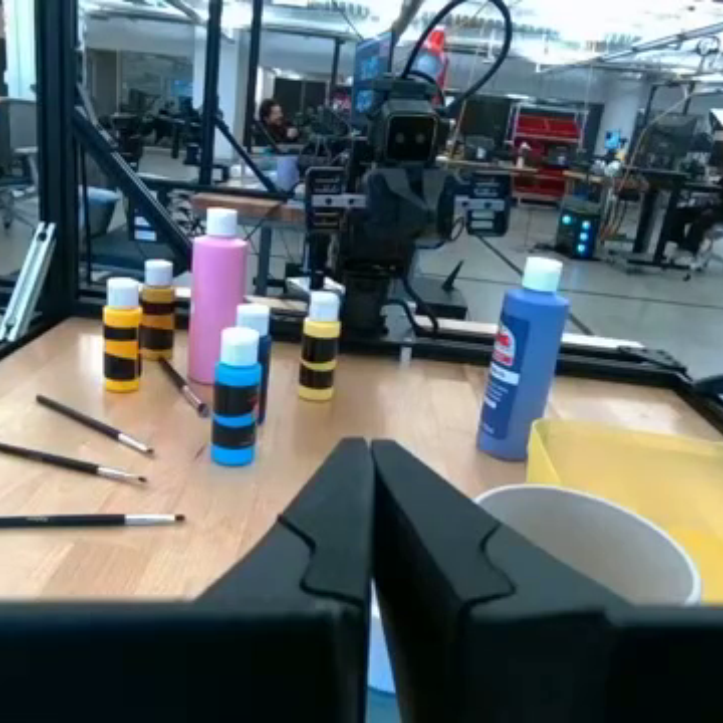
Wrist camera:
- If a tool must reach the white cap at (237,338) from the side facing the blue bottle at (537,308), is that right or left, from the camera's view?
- Right.
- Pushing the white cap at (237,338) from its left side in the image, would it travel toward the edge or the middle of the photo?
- The middle.
